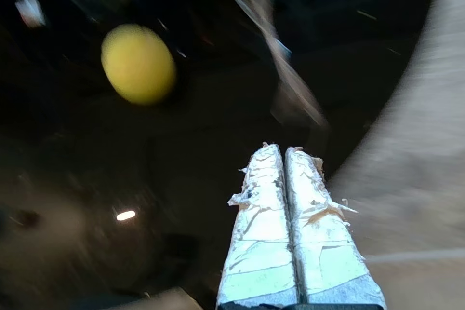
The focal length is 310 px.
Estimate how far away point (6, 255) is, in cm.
35.6
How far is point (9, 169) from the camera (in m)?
0.371
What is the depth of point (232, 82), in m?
0.340
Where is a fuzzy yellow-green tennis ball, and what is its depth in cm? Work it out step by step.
Position in the image: (137, 59)
Opposite edges: (108, 78), (167, 49)
Apparent size = √((167 - 108)² + (78 - 49)²) = 66 px
Physical size ≈ 6.6 cm
Depth = focal length · physical size / apparent size = 310 · 6.6 / 66 = 31.0 cm
